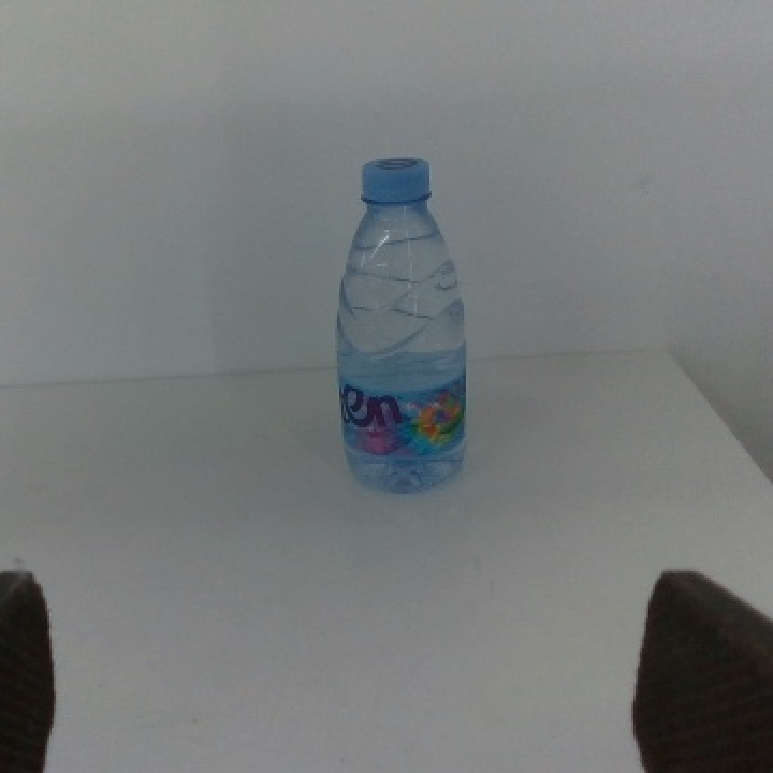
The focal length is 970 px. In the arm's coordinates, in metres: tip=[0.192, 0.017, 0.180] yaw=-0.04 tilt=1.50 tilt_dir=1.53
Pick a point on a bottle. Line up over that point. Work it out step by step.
Bottle: pixel (402, 314)
Where the gripper would land: below the image
Gap right in the image ≈ 0.040 m
Gap up in the image ≈ 0.343 m
Image right, in the arm's axes = (cos(yaw), sin(yaw)) = (cos(-0.04), sin(-0.04)) = (0.999, -0.040)
Image up, in the arm's axes = (-sin(yaw), cos(yaw)) = (0.040, 0.999)
Move = gap right × image right + gap up × image up = 0.040 × (0.999, -0.040) + 0.343 × (0.040, 0.999) = (0.054, 0.341) m
Target = tip + move = (0.192, 0.017) + (0.054, 0.341) = (0.246, 0.358) m
Distance to move = √(0.054² + 0.341²) = 0.345 m
Lined up to begin with (within 0.02 m)? 0.345 ≥ 0.02, so no
